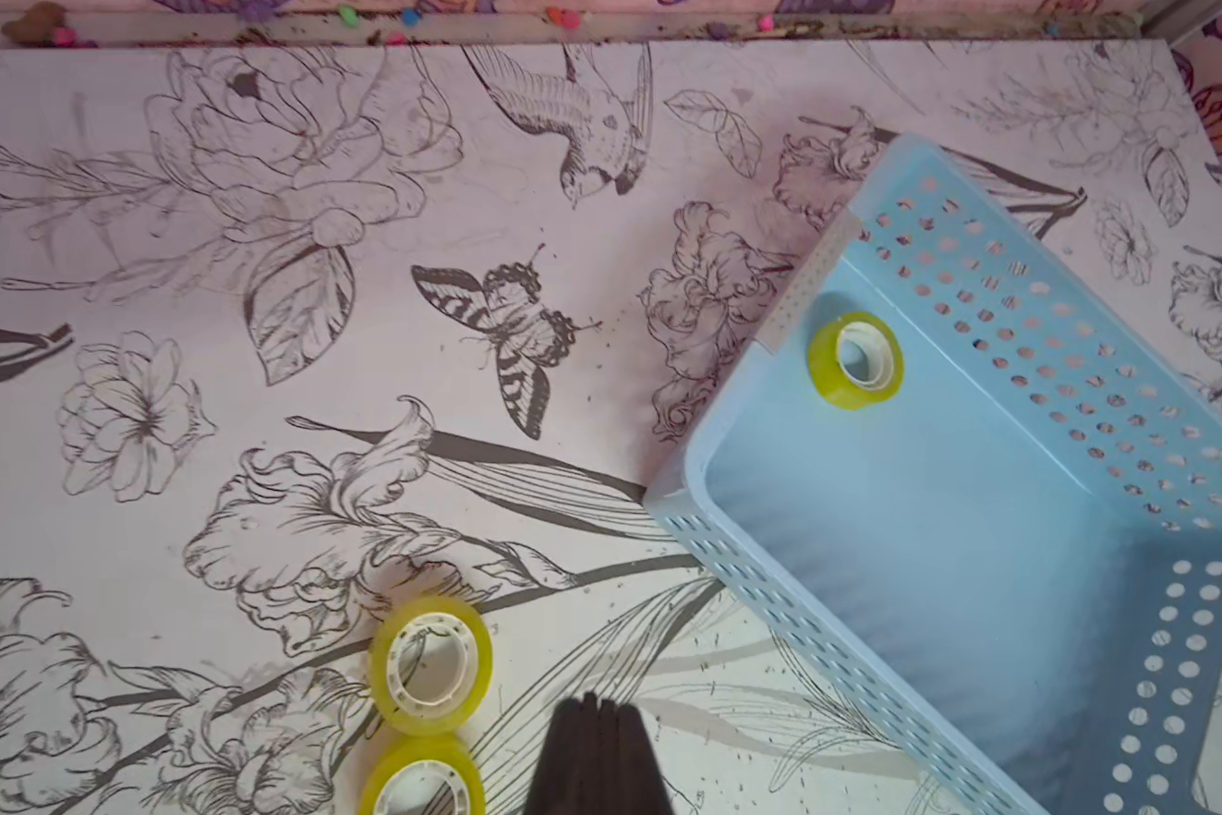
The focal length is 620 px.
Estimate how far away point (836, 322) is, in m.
0.336
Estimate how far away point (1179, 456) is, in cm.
31.8
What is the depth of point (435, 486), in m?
0.279
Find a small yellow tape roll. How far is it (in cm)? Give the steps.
Pixel: (854, 338)
Edges: (813, 383), (897, 341)
Span in the image = √((897 − 813)² + (383 − 341)²) = 94 px
Actual span ≈ 5.4 cm
Distance = focal length × actual span / span in the image = 620 × 5.4 / 94 = 35.6 cm
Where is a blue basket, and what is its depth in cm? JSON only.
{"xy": [1021, 546], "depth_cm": 35.3}
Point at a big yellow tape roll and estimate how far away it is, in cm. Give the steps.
Pixel: (429, 646)
Edges: (370, 666), (491, 666)
Span in the image = 491 − 370 = 121 px
Actual span ≈ 4.7 cm
Distance = focal length × actual span / span in the image = 620 × 4.7 / 121 = 24.1 cm
